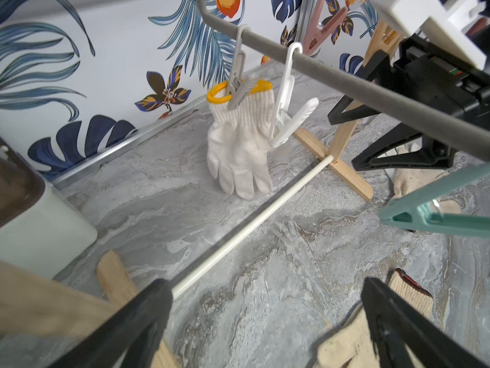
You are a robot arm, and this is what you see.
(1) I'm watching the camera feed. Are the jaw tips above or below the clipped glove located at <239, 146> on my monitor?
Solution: Below
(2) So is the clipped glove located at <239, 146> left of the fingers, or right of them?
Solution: Left
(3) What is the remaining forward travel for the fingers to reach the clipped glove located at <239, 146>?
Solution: 22 centimeters
